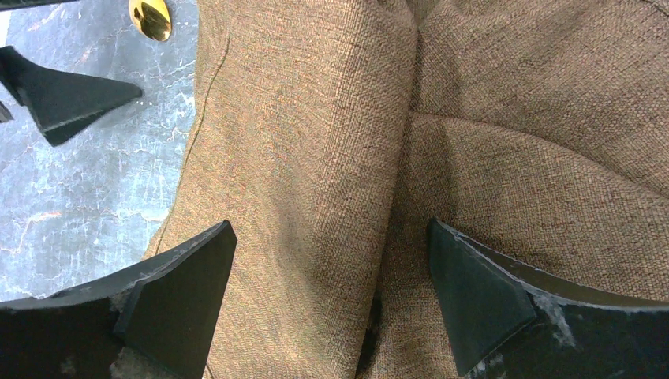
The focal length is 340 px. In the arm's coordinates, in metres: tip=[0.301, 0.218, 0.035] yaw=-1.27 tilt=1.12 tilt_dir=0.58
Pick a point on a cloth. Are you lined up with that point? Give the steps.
Cloth: pixel (396, 112)
Spot straight below the gripper: (329, 229)
Offset right in the image ~ 0.039 m
Offset up in the image ~ 0.039 m
Image right, in the arm's axes = (cos(yaw), sin(yaw)) = (cos(-1.27), sin(-1.27)) = (0.296, -0.955)
Image up, in the arm's axes = (-sin(yaw), cos(yaw)) = (0.955, 0.296)
Move = offset right * image right + offset up * image up = 0.039 * (0.296, -0.955) + 0.039 * (0.955, 0.296) = (0.049, -0.026) m
Goal = tip + move = (0.301, 0.218) + (0.049, -0.026) = (0.350, 0.192) m
Length of the move = sqrt(0.049**2 + (-0.026)**2) = 0.055 m
Lined up (within 0.02 m)? 0.055 >= 0.02, so no
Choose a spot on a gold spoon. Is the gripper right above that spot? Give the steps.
Gold spoon: pixel (149, 24)
Spot straight below the gripper: (329, 229)
Offset right in the image ~ -0.176 m
Offset up in the image ~ 0.169 m
Image right, in the arm's axes = (cos(yaw), sin(yaw)) = (cos(-1.27), sin(-1.27)) = (0.296, -0.955)
Image up, in the arm's axes = (-sin(yaw), cos(yaw)) = (0.955, 0.296)
Move = offset right * image right + offset up * image up = -0.176 * (0.296, -0.955) + 0.169 * (0.955, 0.296) = (0.109, 0.218) m
Goal = tip + move = (0.301, 0.218) + (0.109, 0.218) = (0.410, 0.436) m
Length of the move = sqrt(0.109**2 + 0.218**2) = 0.244 m
Lined up (within 0.02 m)? 0.244 >= 0.02, so no
